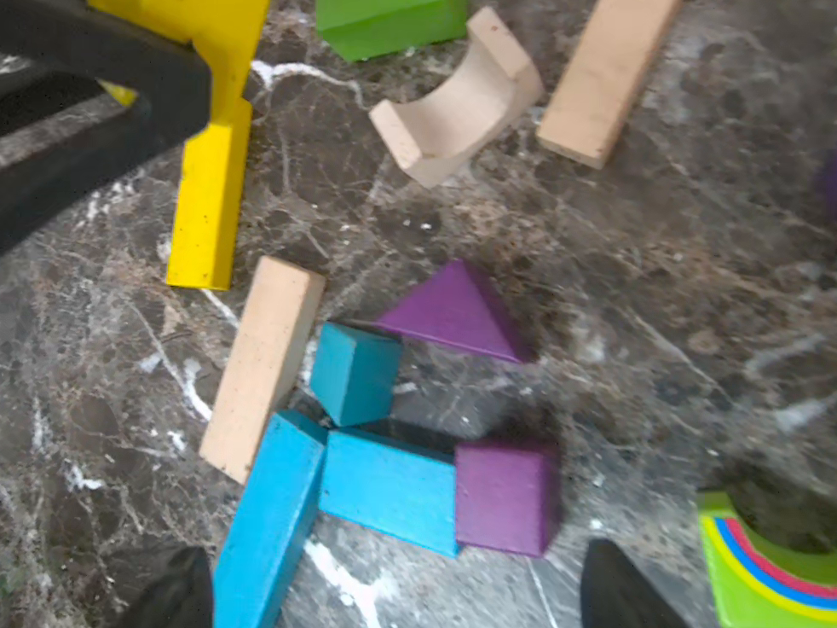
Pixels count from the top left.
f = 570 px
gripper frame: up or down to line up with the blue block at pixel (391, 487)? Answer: To aim directly at the blue block at pixel (391, 487), the end effector must shift, in its own frame, down.
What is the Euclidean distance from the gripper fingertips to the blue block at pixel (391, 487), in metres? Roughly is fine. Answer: I'd put it at 0.13 metres.
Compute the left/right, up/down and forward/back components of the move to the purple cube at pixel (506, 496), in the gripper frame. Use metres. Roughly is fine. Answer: The fingertips will meet the purple cube at pixel (506, 496) after a gripper-frame move of 0.03 metres to the right, 0.06 metres down and 0.07 metres forward.
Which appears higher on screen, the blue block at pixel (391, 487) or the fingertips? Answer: The blue block at pixel (391, 487) is higher in the picture.
